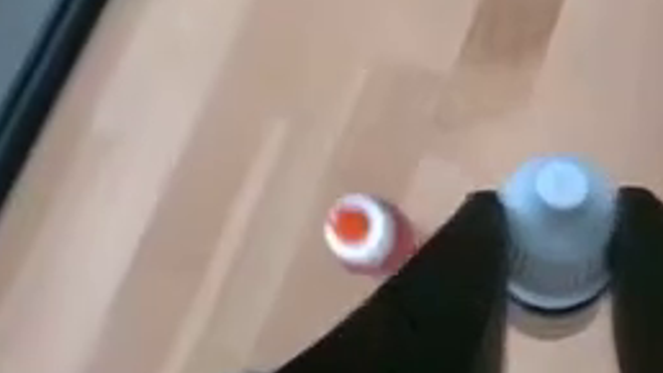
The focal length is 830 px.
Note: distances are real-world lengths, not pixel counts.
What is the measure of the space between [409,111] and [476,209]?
0.368m

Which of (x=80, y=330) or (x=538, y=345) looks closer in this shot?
(x=538, y=345)

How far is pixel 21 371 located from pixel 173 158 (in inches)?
5.58

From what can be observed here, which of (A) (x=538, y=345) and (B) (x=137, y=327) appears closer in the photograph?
(A) (x=538, y=345)

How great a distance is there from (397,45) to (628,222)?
1.288 ft

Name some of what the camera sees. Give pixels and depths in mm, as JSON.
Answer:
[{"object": "pale cap", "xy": [558, 214], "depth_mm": 98}]

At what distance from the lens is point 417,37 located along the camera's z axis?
47.3 cm

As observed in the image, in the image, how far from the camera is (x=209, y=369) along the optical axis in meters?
0.469

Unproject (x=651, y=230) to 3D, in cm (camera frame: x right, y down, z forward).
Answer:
(3.5, 0.5, 8.8)

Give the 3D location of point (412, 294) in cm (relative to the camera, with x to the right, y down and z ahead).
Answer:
(0.7, 1.0, 7.6)

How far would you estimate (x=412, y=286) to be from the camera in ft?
0.255

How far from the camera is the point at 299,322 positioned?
1.501 ft

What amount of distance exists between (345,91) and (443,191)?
84mm

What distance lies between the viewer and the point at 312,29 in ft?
1.632

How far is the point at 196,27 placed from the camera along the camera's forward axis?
526 millimetres

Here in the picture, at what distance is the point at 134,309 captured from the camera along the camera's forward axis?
0.493m

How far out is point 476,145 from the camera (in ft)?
1.458
